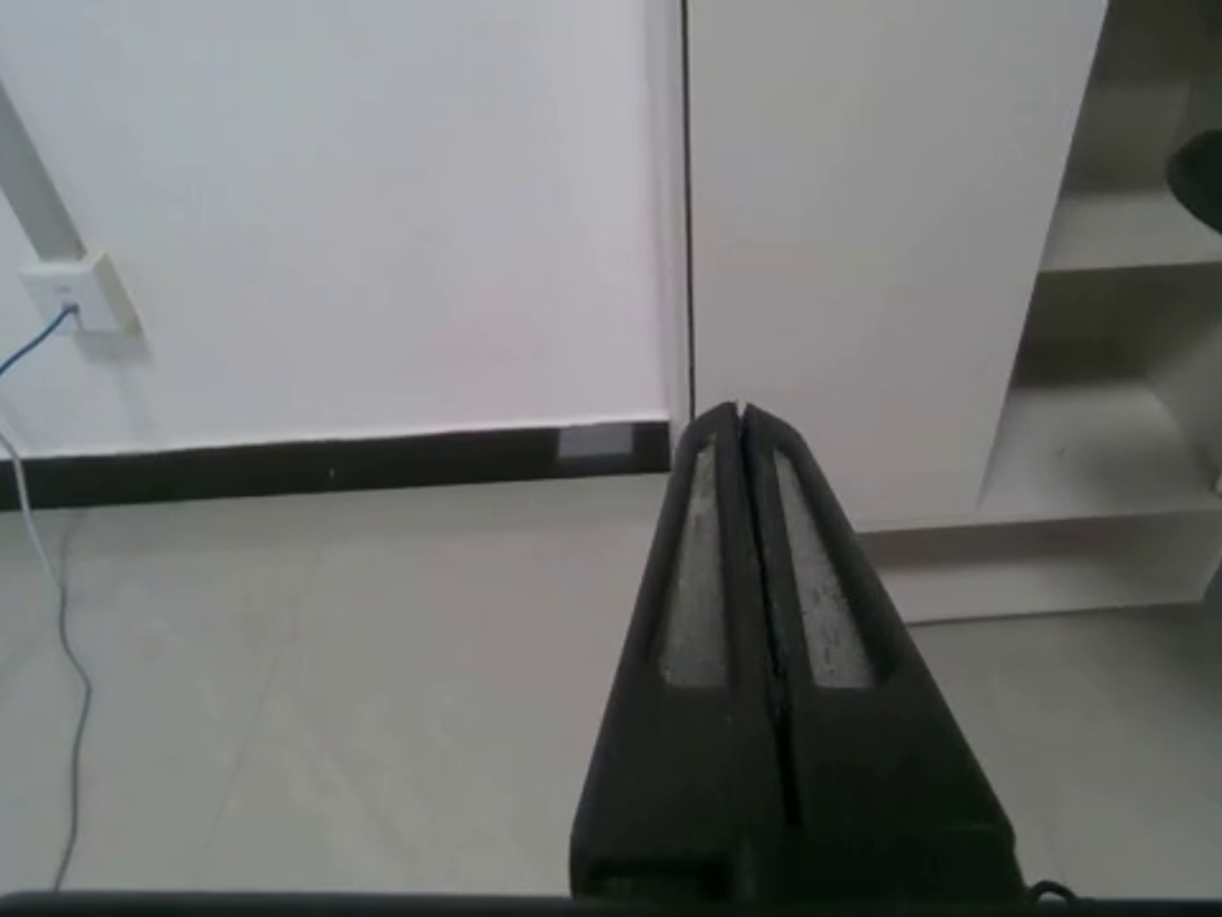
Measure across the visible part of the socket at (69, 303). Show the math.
Actual size ~ 6.7 cm
Edge pixels: (39, 310), (123, 291)
Size in the image = sqrt((123 - 39)**2 + (310 - 291)**2) = 86 px
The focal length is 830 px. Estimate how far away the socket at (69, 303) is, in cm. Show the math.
Depth = focal length * actual size / size in the image = 830 * 6.7 / 86 = 64.7 cm
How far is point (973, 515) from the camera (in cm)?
60.9
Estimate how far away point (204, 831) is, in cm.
56.7
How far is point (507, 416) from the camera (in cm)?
76.3
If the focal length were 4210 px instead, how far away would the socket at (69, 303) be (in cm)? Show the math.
Depth = focal length * actual size / size in the image = 4210 * 6.7 / 86 = 328.0 cm
